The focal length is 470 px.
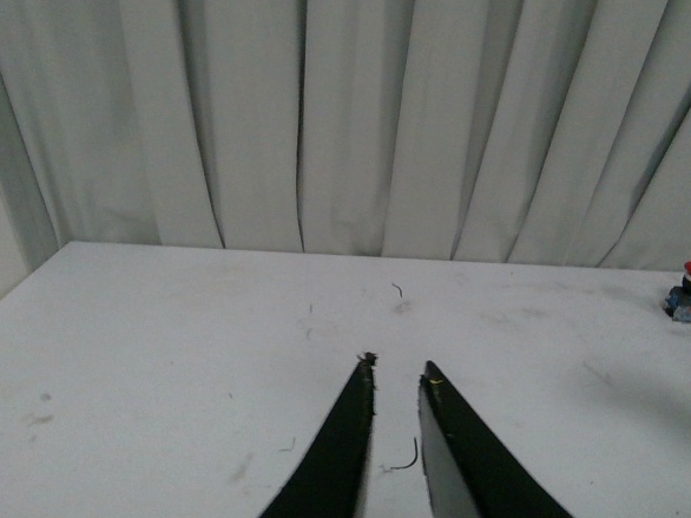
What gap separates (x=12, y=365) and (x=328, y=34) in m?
0.504

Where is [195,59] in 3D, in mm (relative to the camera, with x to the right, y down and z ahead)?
(-180, -239, 563)

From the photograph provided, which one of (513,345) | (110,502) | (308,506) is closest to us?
(308,506)

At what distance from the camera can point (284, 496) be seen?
0.063 meters

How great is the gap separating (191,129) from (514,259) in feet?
1.635

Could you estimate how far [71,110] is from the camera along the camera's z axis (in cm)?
59.9

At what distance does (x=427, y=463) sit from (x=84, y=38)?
0.639m

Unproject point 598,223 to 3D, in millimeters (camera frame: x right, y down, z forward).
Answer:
(360, -50, 663)

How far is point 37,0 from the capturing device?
527 mm

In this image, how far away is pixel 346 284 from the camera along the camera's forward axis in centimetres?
66.1

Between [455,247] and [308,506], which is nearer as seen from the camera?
[308,506]

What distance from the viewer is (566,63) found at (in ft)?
1.797

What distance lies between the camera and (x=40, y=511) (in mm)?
369

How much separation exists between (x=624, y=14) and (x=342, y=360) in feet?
1.587

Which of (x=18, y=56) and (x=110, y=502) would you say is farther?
(x=18, y=56)

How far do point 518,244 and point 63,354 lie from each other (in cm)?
61.3

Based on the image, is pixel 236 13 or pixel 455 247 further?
pixel 455 247

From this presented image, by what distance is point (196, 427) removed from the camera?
1.456 ft

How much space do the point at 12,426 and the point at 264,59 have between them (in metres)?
0.460

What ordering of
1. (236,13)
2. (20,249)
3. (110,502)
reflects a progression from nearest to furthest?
(110,502)
(236,13)
(20,249)

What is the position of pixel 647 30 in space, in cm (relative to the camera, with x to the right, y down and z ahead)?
(32.9, -24.9, 50.5)

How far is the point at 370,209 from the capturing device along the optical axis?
673 mm

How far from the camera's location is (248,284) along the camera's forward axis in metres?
0.652
